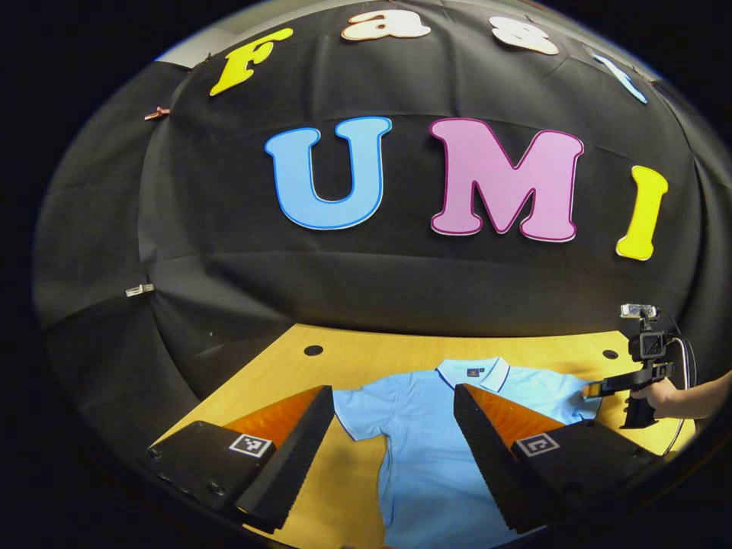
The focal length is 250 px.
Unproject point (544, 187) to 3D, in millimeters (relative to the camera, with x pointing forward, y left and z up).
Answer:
(375, -364, 211)

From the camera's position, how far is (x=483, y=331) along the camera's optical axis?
1.918ft

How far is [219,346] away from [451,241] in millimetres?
786

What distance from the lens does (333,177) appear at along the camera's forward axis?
1.622 ft

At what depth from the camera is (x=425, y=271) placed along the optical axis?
1.753ft

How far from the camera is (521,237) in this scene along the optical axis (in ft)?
1.422

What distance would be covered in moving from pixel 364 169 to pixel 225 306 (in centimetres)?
60.9

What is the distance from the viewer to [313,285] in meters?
0.641

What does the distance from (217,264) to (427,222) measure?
2.016 feet

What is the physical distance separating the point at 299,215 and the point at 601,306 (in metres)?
0.851

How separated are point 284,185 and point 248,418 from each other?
0.556 metres

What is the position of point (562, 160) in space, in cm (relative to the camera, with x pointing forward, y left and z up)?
(33.8, -40.8, 28.5)

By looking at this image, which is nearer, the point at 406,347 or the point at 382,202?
the point at 382,202

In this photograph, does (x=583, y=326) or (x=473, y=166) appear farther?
(x=583, y=326)

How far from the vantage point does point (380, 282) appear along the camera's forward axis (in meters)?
0.585

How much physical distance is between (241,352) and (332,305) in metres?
0.394

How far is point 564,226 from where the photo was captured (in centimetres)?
38.8

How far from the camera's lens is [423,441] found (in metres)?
0.297

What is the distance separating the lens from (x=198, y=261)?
2.096 ft

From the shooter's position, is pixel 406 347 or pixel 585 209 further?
pixel 406 347

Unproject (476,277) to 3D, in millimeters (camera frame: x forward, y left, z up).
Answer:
(507, -248, -6)
